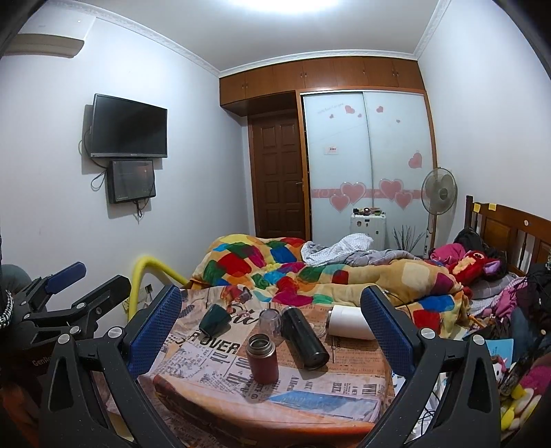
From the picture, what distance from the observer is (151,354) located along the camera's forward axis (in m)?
0.08

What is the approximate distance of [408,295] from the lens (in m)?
0.68

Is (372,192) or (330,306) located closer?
(330,306)

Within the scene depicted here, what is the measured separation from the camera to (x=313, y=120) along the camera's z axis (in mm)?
2164

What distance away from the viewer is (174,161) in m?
1.76

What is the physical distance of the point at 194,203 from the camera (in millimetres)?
2067

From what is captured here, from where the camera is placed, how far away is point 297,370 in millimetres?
409

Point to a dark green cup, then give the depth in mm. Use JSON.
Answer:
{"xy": [214, 321], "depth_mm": 550}

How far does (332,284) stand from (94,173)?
5.066 ft

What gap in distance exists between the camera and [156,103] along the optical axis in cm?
143.4

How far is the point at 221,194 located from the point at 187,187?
2.152 feet

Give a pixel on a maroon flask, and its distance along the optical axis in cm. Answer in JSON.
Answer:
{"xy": [262, 358], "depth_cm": 34.8}

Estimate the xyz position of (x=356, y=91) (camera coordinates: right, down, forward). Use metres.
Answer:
(0.986, -1.526, 1.870)

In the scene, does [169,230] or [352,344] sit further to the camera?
[169,230]

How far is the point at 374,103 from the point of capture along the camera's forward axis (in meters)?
1.86

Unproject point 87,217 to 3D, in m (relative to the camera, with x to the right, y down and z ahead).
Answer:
(-1.133, -0.067, 0.971)

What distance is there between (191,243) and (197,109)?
57.55 inches

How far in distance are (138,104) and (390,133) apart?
241.8cm

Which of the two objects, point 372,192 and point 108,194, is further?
point 372,192

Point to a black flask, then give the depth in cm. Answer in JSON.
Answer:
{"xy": [305, 338], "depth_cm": 44.5}

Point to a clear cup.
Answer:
(269,321)

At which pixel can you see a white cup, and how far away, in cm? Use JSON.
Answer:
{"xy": [348, 322], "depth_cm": 46.1}
